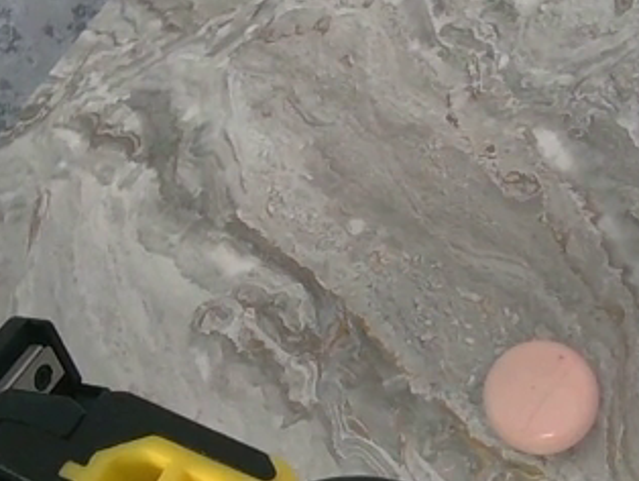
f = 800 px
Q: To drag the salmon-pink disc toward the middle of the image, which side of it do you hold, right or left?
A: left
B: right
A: A: left
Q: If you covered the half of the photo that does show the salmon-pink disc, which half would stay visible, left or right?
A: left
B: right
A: A: left
